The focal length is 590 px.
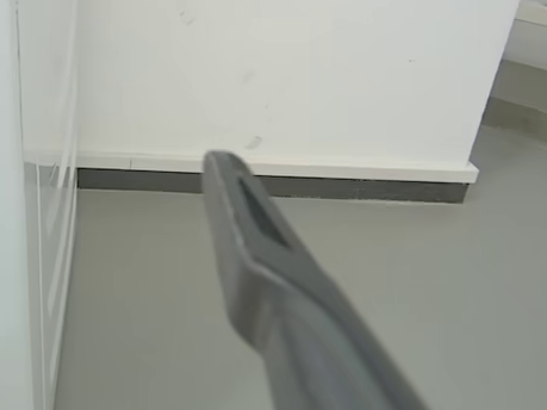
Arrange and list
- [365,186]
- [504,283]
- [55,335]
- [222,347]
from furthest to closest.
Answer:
[365,186], [504,283], [222,347], [55,335]

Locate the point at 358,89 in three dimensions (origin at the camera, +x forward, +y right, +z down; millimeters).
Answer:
(1037, 133, -190)

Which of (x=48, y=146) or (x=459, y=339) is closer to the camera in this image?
(x=48, y=146)

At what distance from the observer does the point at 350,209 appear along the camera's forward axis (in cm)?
112.7

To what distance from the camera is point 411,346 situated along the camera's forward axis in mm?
869

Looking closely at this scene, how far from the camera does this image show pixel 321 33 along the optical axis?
97.3 cm

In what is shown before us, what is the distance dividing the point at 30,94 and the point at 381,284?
27.98 inches

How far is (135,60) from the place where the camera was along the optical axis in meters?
0.939

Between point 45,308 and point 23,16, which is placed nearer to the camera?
point 23,16

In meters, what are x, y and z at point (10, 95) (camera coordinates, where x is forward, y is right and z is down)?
(0.317, -0.149, -0.063)

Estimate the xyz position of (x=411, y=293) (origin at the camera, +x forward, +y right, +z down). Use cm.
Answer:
(96.4, 18.6, 12.3)

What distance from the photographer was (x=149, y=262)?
0.918m

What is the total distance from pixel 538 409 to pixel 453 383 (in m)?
0.089

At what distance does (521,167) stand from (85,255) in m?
0.883

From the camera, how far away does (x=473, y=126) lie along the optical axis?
1110 mm

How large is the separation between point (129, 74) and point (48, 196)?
1.689 feet

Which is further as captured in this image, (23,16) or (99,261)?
(99,261)

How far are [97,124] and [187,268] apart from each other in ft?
0.975

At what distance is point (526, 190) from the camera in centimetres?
126.7

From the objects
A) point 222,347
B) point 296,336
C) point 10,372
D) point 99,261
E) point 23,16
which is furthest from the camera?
point 99,261

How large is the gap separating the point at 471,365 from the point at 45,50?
26.56 inches

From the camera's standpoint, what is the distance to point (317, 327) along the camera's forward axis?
8.3 centimetres

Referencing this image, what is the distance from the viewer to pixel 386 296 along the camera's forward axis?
949mm
